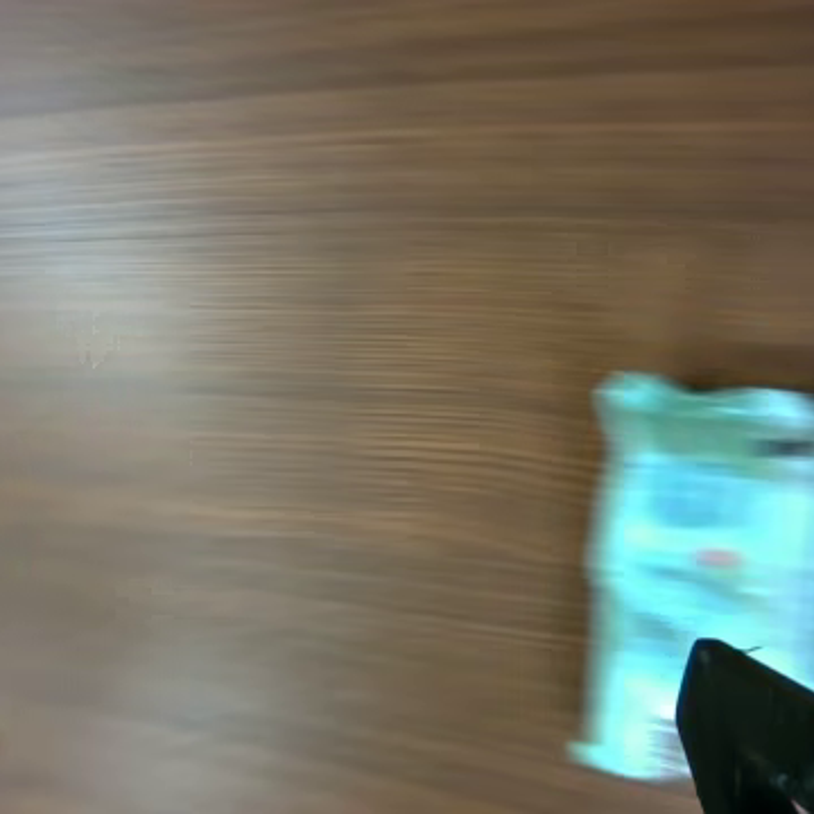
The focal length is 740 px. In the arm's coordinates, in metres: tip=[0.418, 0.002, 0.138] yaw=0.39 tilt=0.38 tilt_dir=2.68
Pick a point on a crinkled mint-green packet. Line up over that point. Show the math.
Crinkled mint-green packet: pixel (774, 543)
Spot straight below the gripper: (448, 449)
Gap right in the image: about 0.090 m
Gap up in the image: about -0.017 m
Image right, in the arm's axes = (cos(yaw), sin(yaw)) = (cos(0.39), sin(0.39)) = (0.925, 0.380)
Image up, in the arm's axes = (-sin(yaw), cos(yaw)) = (-0.380, 0.925)
Move = gap right * image right + gap up * image up = 0.090 * (0.925, 0.380) + (-0.017) * (-0.380, 0.925) = (0.090, 0.018) m
Goal = tip + move = (0.418, 0.002) + (0.090, 0.018) = (0.508, 0.020) m
Length of the move = sqrt(0.090^2 + 0.018^2) = 0.092 m
Lined up already (within 0.02 m)? 0.092 >= 0.02, so no
